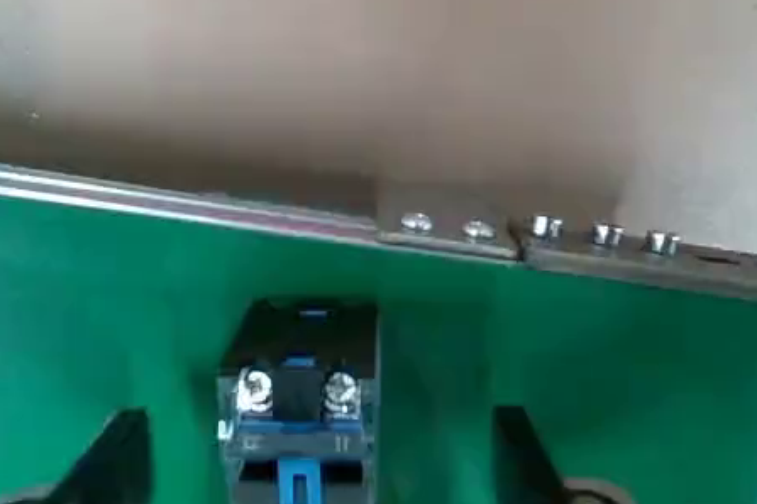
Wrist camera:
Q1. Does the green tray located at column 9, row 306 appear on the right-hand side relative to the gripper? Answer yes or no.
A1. no

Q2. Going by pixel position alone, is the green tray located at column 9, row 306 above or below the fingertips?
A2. above

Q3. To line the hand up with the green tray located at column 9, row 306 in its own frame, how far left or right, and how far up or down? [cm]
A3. left 8.0 cm, then up 2.5 cm

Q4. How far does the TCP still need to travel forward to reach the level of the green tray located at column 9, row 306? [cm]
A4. 1.0 cm

